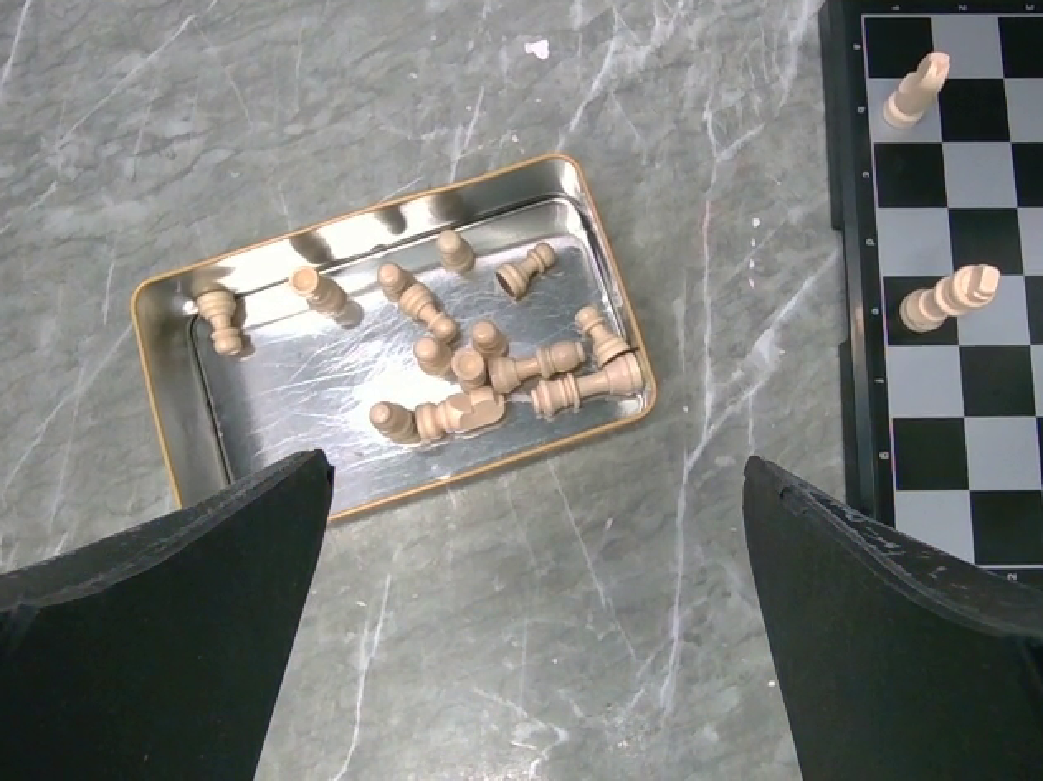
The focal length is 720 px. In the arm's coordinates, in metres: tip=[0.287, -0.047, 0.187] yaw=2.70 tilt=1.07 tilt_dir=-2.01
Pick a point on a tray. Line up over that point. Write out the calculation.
Tray: pixel (270, 402)
Where the gripper would land: (551, 499)
Offset right in the image ≈ -0.129 m
Offset up in the image ≈ 0.042 m
Image right, in the arm's axes = (cos(yaw), sin(yaw)) = (cos(2.70), sin(2.70)) = (-0.904, 0.427)
Image up, in the arm's axes = (-sin(yaw), cos(yaw)) = (-0.427, -0.904)
Move = offset right × image right + offset up × image up = -0.129 × (-0.904, 0.427) + 0.042 × (-0.427, -0.904) = (0.099, -0.093) m
Goal = tip + move = (0.287, -0.047) + (0.099, -0.093) = (0.386, -0.140) m
Length of the move = √(0.099² + (-0.093)²) = 0.136 m
Lined up to begin with (within 0.02 m)? 0.136 ≥ 0.02, so no
